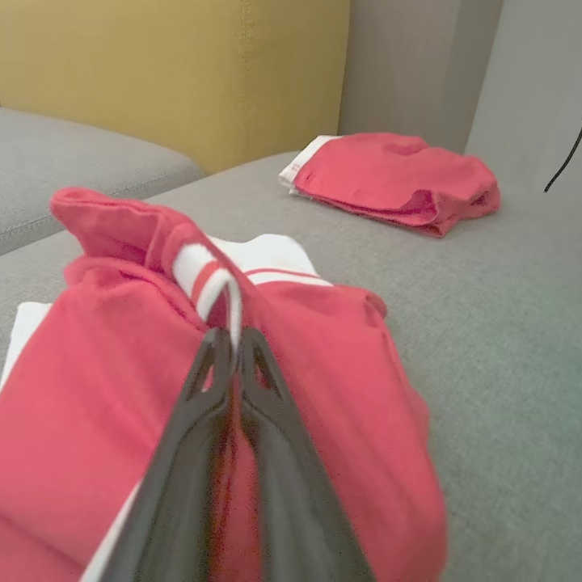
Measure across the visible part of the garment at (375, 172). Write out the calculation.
True span ≈ 18.6 cm
Endpoints: (301, 151), (499, 207)
Apparent span = √((499 - 301)² + (207 - 151)²) = 206 px
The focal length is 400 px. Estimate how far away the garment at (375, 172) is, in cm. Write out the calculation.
Distance from the camera = focal length · true span / apparent span = 400 · 18.6 / 206 = 36.1 cm
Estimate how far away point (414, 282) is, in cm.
26.0
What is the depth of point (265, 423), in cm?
7.5
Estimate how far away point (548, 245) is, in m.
0.315
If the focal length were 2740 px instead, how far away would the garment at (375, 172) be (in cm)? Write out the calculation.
Distance from the camera = focal length · true span / apparent span = 2740 · 18.6 / 206 = 247.4 cm
